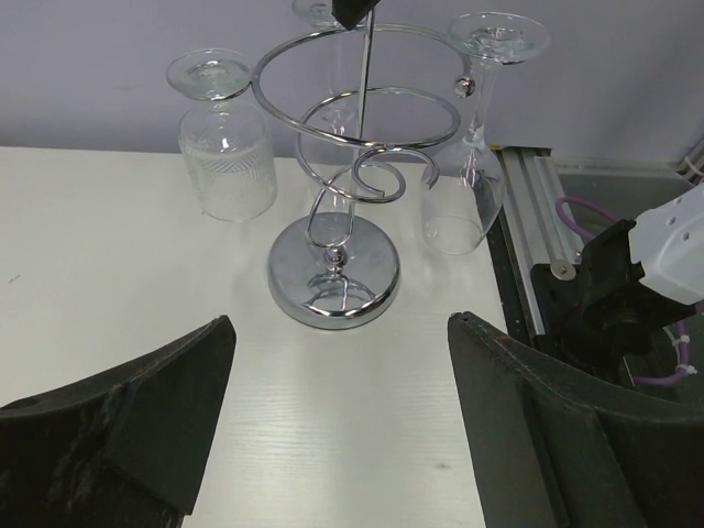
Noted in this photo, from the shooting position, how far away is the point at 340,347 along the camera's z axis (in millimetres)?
433

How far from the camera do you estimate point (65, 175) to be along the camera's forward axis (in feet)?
1.780

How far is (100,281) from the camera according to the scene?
45.8cm

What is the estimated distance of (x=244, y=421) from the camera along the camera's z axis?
38.6 cm

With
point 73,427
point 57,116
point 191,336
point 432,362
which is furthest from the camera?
point 57,116

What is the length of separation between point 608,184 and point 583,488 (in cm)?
64.1

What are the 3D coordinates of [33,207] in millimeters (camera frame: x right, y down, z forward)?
(-384, -74, 509)

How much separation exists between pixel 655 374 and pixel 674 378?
0.68 inches

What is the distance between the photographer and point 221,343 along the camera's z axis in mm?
136

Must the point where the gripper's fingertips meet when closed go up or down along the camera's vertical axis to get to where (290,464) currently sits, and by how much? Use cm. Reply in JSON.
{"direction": "down", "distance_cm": 14.9}

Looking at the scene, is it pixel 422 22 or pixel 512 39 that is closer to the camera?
pixel 512 39

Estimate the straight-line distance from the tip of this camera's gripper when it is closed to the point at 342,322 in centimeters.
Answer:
29.2

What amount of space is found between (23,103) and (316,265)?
0.453 m

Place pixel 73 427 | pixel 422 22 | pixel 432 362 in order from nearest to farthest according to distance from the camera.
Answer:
1. pixel 73 427
2. pixel 432 362
3. pixel 422 22

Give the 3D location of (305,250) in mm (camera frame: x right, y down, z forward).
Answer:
(-54, -21, 473)

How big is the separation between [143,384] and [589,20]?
574 millimetres

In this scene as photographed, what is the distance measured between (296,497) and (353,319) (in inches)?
6.68

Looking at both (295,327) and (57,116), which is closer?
(295,327)

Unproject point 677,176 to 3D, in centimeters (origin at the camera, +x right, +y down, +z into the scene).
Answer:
(46.4, -13.3, 61.2)

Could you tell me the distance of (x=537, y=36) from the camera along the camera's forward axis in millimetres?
292

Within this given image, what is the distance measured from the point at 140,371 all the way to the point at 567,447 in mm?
84

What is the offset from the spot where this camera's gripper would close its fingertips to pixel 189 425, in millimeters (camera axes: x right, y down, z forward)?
(-36, 21, -40)

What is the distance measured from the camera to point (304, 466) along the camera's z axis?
14.45 inches

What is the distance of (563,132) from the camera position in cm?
59.2

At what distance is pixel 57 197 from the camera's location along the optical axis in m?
0.520

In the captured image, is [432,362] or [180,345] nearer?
[180,345]

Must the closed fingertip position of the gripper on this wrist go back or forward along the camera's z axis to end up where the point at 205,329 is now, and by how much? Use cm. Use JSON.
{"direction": "back", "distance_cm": 2.4}
